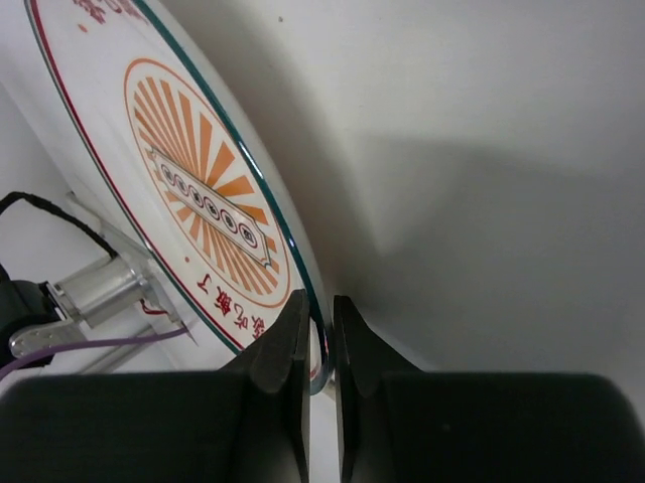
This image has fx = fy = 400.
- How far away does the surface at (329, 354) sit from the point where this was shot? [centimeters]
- Depth: 12.5 cm.
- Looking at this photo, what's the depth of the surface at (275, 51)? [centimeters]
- It's roughly 10.0 cm from the lens.
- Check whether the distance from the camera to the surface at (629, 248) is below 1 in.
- No
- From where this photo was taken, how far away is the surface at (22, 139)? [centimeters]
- The surface at (22, 139) sits about 65.4 cm away.
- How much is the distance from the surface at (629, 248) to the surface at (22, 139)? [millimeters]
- Around 835 mm, point to point.
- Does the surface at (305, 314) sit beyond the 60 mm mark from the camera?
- Yes
